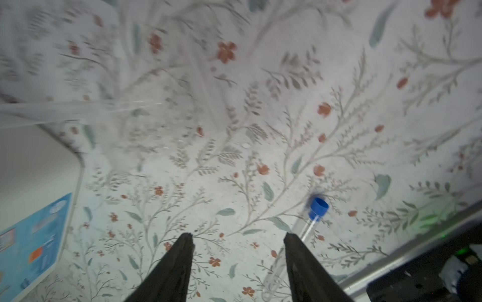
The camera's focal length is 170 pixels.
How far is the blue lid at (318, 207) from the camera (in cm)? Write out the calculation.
Actual size ≈ 2.3 cm
Edges: (312, 220), (323, 199)
Apparent size = √((323 − 312)² + (220 − 199)²) = 24 px
Distance = focal length × actual size ÷ apparent size = 170 × 2.3 ÷ 24 = 16.3 cm
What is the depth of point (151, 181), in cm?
22.4
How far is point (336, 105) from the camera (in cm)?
15.2
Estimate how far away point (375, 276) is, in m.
0.190
